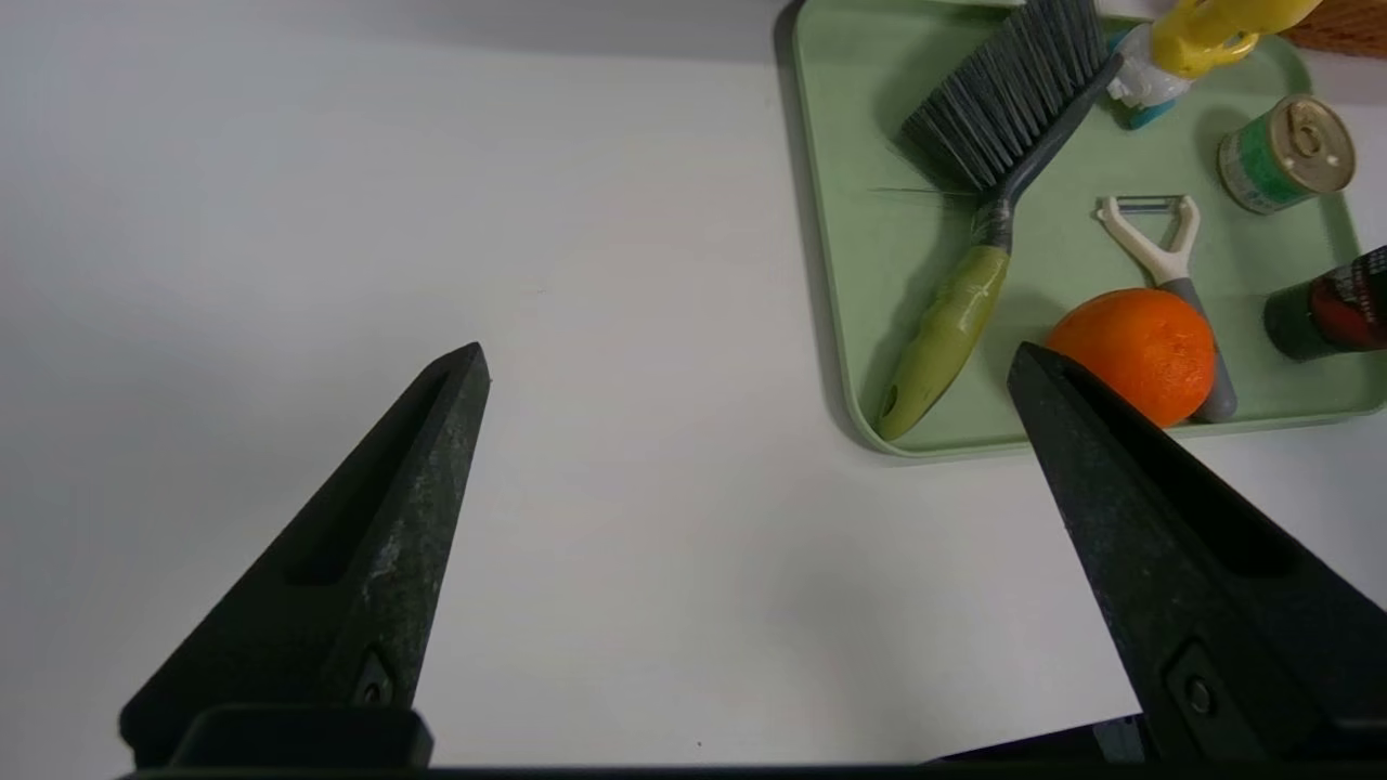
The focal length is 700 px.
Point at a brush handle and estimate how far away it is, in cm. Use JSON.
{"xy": [936, 353], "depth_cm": 34.3}
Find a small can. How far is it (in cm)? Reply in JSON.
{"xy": [1287, 160], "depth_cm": 42.6}
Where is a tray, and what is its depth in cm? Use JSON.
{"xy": [879, 47], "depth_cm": 41.0}
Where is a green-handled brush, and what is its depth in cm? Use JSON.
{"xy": [994, 120], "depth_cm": 37.0}
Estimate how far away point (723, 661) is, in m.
0.318
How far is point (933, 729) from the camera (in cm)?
33.3
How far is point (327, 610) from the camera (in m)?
0.072
